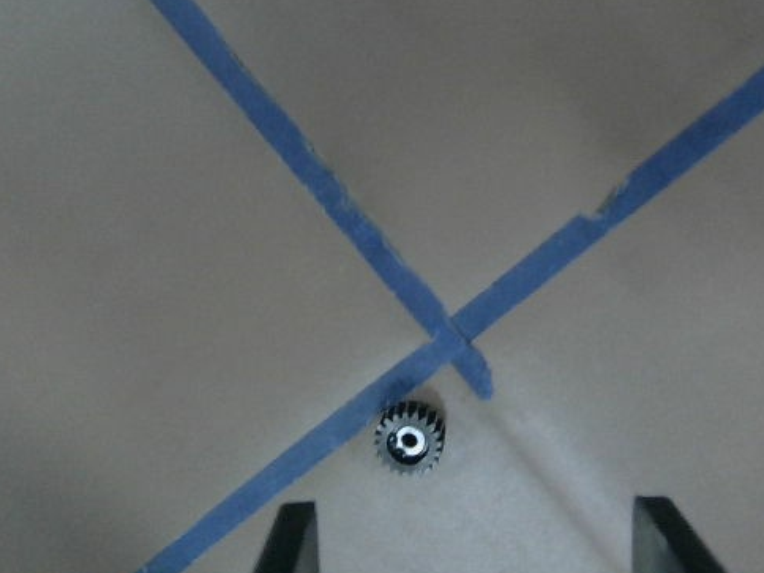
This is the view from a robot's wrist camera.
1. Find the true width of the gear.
22mm.
